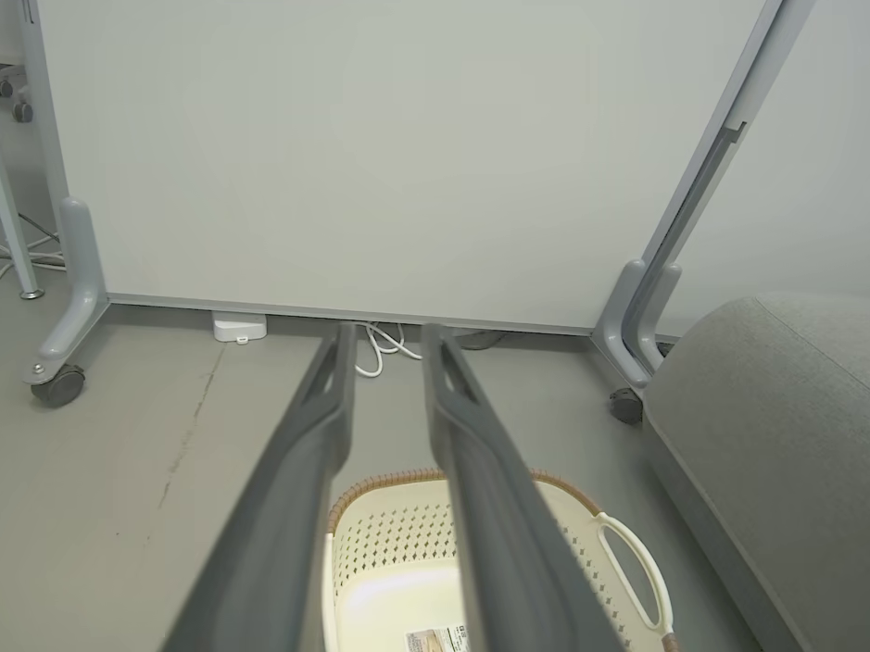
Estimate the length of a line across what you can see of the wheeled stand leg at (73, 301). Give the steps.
Actual size ≈ 28.0 cm
Edges: (51, 406), (91, 221)
Size in the image = √((91 − 51)² + (406 − 221)²) = 189 px
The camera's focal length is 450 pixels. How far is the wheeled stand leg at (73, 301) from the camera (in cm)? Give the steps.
Depth = focal length × actual size ÷ size in the image = 450 × 28.0 ÷ 189 = 66.7 cm
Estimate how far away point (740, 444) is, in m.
0.50
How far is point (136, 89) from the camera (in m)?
0.59
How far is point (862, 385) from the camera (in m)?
0.41
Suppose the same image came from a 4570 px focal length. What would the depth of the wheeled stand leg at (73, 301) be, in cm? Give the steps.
Depth = focal length × actual size ÷ size in the image = 4570 × 28.0 ÷ 189 = 677.0 cm
